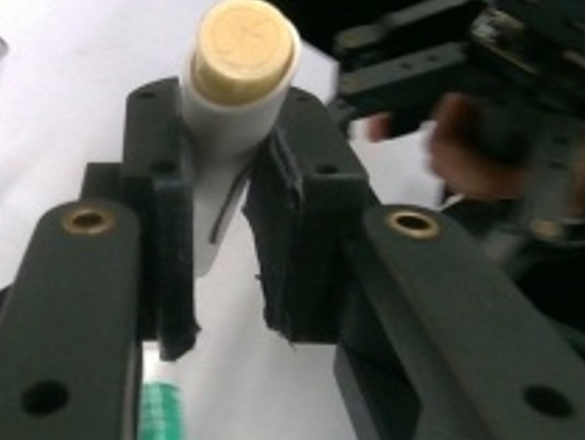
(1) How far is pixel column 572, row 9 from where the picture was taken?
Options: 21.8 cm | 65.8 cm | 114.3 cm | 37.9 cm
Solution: 21.8 cm
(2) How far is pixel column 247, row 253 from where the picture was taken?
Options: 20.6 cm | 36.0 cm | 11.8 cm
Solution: 36.0 cm
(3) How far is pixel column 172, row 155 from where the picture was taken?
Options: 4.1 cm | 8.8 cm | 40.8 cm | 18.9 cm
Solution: 8.8 cm
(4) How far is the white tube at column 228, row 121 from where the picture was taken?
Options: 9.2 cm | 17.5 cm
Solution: 9.2 cm
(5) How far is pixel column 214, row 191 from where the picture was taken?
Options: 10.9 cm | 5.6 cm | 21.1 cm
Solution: 10.9 cm
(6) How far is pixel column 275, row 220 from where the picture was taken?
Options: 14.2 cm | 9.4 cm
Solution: 9.4 cm
